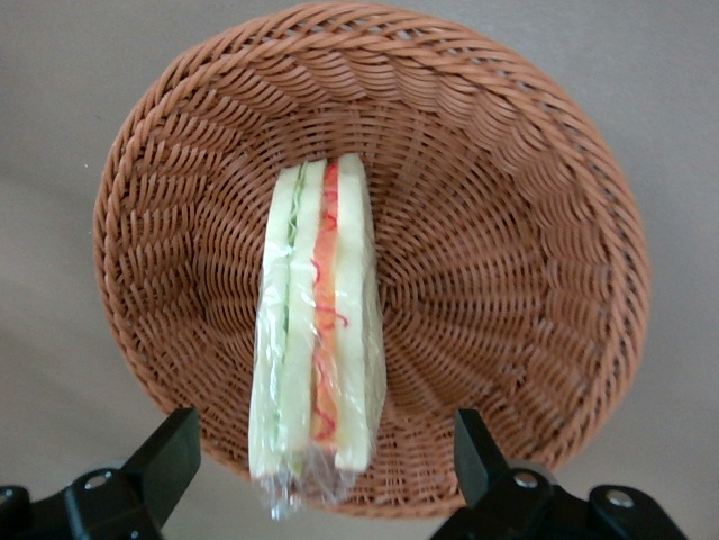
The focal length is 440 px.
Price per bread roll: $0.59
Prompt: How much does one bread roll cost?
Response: $0.59 per roll

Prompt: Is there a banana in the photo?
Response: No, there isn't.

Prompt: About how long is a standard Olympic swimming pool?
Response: A standard Olympic swimming pool is 50 metres long.

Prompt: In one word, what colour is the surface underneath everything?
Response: Grey

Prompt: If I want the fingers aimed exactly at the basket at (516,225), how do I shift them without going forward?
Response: 3.8 inches to the right and 2.6 inches up in the gripper's frame.

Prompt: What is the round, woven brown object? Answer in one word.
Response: Basket

